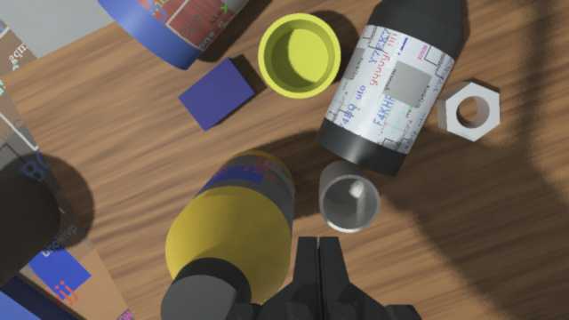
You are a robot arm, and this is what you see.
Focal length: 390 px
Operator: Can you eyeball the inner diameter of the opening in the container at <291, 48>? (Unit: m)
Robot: 0.04
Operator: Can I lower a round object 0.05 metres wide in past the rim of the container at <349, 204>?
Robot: no
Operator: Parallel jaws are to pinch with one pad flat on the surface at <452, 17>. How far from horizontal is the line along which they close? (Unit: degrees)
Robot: 51
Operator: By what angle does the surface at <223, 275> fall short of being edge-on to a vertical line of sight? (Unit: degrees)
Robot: 1
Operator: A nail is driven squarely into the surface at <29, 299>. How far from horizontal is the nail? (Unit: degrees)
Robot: 0
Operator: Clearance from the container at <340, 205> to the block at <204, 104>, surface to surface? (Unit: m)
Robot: 0.07
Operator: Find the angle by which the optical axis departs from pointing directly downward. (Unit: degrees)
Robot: 13
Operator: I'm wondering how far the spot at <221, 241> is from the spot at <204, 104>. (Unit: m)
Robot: 0.12
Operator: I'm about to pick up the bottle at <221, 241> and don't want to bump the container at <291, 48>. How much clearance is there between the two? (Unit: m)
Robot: 0.04
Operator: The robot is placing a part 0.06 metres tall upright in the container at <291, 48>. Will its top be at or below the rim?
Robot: no
